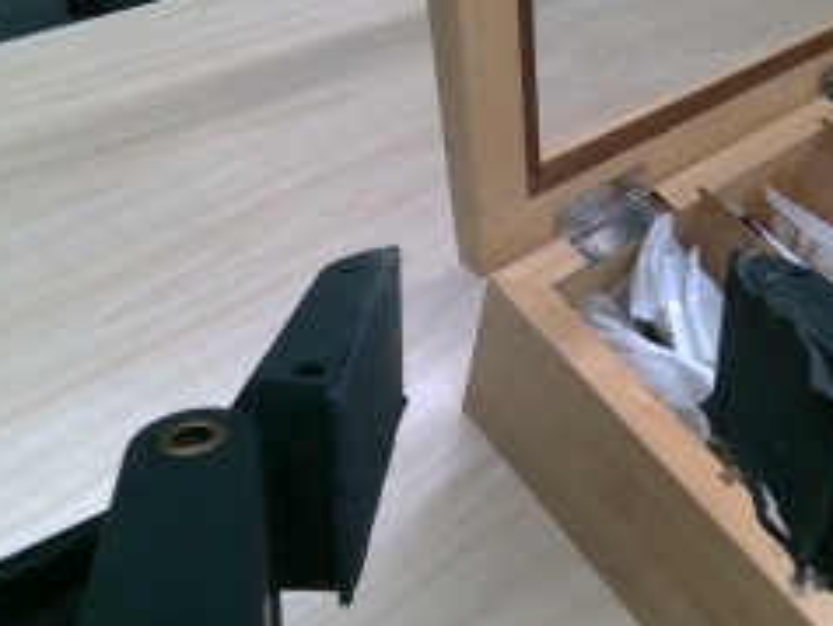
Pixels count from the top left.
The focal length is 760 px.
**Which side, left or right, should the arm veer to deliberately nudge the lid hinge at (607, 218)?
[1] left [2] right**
[2] right

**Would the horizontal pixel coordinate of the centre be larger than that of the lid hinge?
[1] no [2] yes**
[1] no

